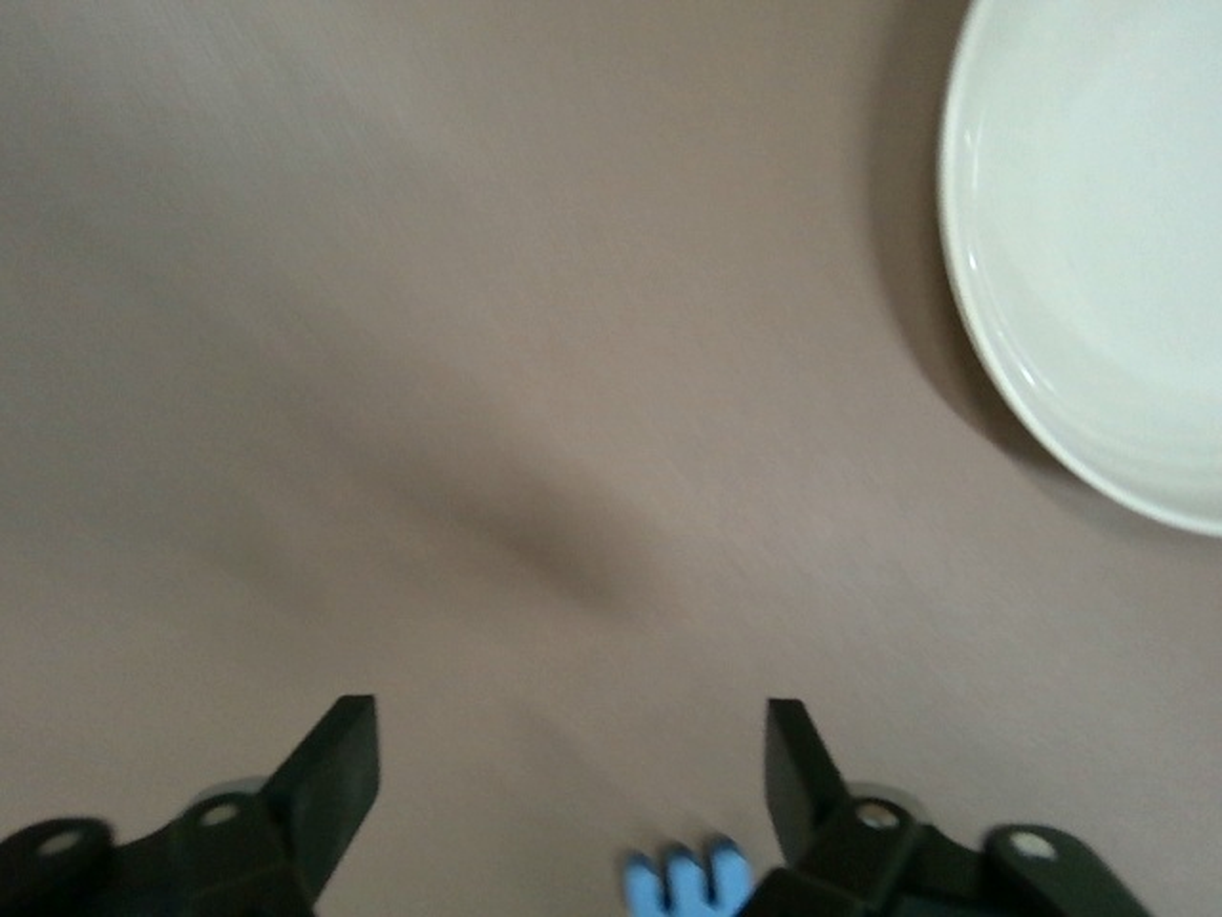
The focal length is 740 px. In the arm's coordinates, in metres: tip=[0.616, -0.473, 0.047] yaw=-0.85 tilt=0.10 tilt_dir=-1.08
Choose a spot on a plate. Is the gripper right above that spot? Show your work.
Plate: pixel (1079, 157)
Where the gripper would land: (564, 659)
Error right in the image ≈ 0.147 m
Error up in the image ≈ 0.141 m
Image right, in the arm's axes = (cos(yaw), sin(yaw)) = (cos(-0.85), sin(-0.85)) = (0.660, -0.751)
Image up, in the arm's axes = (-sin(yaw), cos(yaw)) = (0.751, 0.660)
Move = error right · image right + error up · image up = 0.147 · (0.660, -0.751) + 0.141 · (0.751, 0.660) = (0.203, -0.017) m
New position = tip + move = (0.616, -0.473) + (0.203, -0.017) = (0.819, -0.490) m
Length of the move = √(0.203² + (-0.017)²) = 0.204 m
Lined up (within 0.02 m)? 0.204 ≥ 0.02, so no
